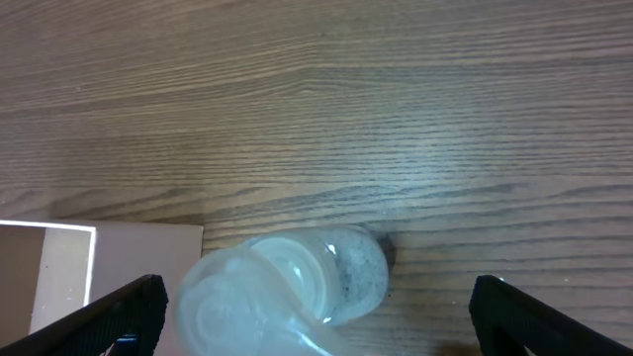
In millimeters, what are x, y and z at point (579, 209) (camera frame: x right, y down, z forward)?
(176, 21, 210)

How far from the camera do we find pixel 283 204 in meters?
0.264

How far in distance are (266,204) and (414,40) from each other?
0.180 m

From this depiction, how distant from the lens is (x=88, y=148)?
331mm

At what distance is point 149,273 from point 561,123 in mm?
303

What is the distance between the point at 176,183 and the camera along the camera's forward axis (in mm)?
294

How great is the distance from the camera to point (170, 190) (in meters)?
0.295

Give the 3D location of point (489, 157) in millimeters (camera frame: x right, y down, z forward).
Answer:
(126, -14, 229)

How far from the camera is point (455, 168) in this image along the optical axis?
9.21 inches

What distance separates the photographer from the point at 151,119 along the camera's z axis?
313 mm

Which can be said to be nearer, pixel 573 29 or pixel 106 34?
pixel 573 29

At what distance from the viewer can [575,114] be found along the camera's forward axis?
0.718 ft

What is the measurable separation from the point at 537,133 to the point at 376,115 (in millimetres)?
114

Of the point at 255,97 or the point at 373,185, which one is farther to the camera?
the point at 255,97

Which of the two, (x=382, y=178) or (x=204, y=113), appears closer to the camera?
(x=382, y=178)

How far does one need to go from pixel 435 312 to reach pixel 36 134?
1.453ft

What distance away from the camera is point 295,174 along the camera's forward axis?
265 millimetres
